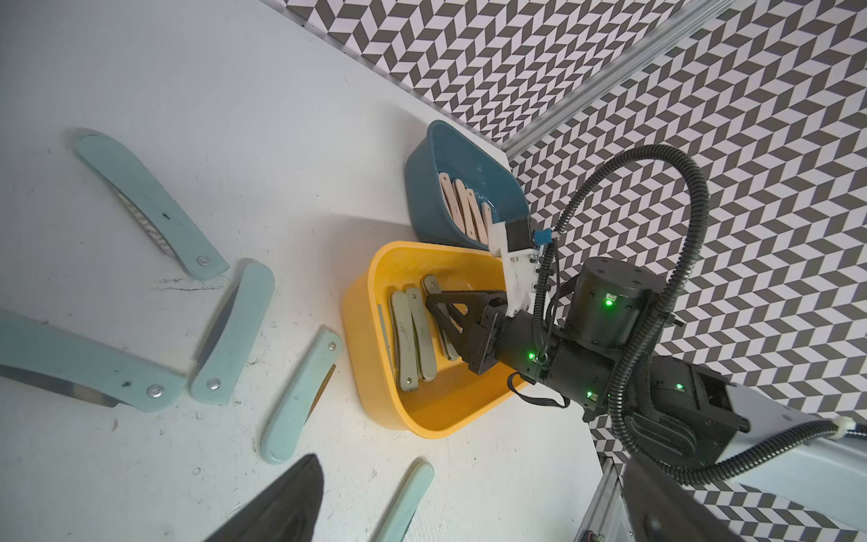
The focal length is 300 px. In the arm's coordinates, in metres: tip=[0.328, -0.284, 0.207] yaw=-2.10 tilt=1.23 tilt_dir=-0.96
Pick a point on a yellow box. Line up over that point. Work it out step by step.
Yellow box: pixel (407, 258)
Going straight down, the gripper lands at: (245, 479)
Error right in the image ≈ 0.075 m
Error up in the image ≈ 0.186 m
Image right, in the arm's axes = (cos(yaw), sin(yaw)) = (cos(-2.10), sin(-2.10)) = (-0.505, -0.863)
Image up, in the arm's axes = (-sin(yaw), cos(yaw)) = (0.863, -0.505)
Move = error right × image right + error up × image up = 0.075 × (-0.505, -0.863) + 0.186 × (0.863, -0.505) = (0.123, -0.159) m
New position = tip + move = (0.328, -0.284) + (0.123, -0.159) = (0.451, -0.443) m
Length of the move = √(0.123² + (-0.159)²) = 0.201 m
Lined up before the move (within 0.02 m)? 0.201 ≥ 0.02, so no
